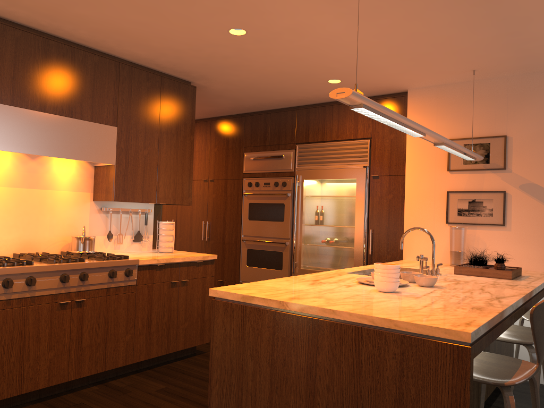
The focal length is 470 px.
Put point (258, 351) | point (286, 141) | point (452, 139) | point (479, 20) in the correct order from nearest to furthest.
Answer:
point (258, 351)
point (479, 20)
point (452, 139)
point (286, 141)

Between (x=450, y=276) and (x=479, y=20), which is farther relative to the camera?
(x=450, y=276)

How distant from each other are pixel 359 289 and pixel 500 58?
2.35 metres

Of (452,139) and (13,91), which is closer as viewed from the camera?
(13,91)

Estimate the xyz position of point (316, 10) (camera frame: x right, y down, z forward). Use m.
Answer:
(0.28, -1.21, 2.94)

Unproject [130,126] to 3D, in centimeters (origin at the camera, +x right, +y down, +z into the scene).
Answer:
(-122, -67, 405)

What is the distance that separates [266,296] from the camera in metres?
2.24

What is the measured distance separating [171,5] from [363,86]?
7.35 ft

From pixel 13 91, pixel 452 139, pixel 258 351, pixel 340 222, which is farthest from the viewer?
pixel 340 222

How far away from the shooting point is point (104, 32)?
3429 millimetres

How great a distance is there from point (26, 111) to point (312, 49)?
2.14 meters

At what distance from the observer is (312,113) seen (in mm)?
5349

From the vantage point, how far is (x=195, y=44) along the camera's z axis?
11.8 ft

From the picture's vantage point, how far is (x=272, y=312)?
2.18 m

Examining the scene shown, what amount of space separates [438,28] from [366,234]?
2281mm

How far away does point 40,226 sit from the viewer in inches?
147

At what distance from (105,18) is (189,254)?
2126 mm

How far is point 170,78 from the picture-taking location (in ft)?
14.4

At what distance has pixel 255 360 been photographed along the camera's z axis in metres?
2.22

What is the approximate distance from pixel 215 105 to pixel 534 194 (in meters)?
3.50

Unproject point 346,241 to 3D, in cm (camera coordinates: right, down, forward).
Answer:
(80, 41, 502)

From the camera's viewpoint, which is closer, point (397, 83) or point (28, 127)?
point (28, 127)

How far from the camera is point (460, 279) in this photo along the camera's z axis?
3.21 meters
